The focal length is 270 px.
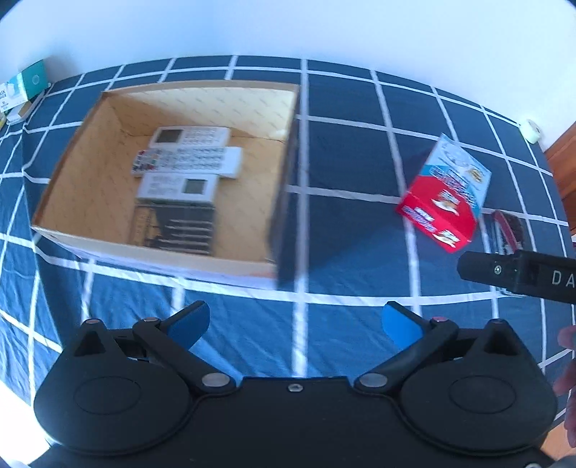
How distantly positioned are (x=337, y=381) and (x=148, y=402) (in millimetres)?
47

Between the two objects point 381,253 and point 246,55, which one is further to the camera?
point 246,55

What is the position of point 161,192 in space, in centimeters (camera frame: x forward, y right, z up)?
(32.7, -17.6, 6.4)

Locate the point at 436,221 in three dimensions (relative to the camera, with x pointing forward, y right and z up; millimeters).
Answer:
(320, 194, 25)

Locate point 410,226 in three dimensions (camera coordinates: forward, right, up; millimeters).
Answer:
(358, 172, 19)

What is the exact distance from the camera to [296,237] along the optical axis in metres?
0.344

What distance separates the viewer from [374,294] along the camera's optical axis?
1.058 ft

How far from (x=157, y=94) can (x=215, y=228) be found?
8.70 inches

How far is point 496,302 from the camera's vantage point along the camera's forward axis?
324mm

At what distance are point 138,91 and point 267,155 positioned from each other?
227 millimetres

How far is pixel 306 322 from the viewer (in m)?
0.306

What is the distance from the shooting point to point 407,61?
45.2cm

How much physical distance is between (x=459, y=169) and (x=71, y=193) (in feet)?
1.893

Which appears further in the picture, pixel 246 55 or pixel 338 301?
pixel 246 55

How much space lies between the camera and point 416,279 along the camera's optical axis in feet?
1.088

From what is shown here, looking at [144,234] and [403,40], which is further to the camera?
[403,40]

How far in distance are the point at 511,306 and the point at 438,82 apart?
1.668 feet

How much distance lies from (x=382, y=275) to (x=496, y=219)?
9.68 inches

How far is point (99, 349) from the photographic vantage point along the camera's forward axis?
7.2 cm

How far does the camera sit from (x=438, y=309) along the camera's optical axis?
1.046ft

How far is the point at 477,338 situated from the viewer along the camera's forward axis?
72 millimetres
